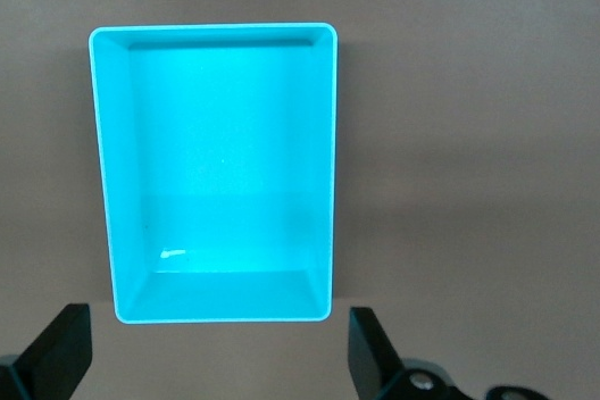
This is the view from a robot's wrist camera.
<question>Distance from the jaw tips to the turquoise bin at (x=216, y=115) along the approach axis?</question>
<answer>That'd be 0.374 meters.</answer>
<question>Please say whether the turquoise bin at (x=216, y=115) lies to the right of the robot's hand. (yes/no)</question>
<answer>No.</answer>
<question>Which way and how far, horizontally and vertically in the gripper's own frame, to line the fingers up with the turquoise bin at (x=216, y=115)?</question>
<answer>It's 0.029 meters to the left and 0.066 meters up.</answer>
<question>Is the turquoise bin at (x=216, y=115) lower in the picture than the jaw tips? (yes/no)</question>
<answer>No.</answer>
